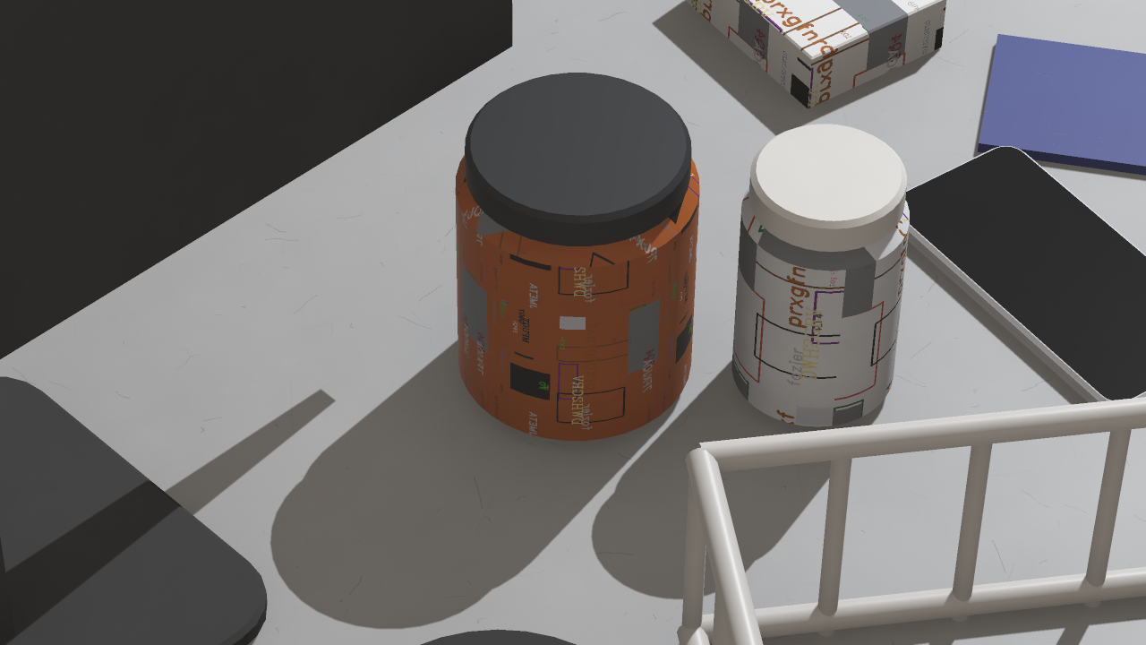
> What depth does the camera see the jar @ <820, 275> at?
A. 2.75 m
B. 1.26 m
B. 1.26 m
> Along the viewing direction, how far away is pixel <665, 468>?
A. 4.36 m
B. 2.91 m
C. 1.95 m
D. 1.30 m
D. 1.30 m
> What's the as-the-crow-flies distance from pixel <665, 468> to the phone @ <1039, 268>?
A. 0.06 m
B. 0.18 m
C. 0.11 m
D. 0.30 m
B. 0.18 m
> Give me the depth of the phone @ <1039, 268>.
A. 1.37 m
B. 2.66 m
A. 1.37 m
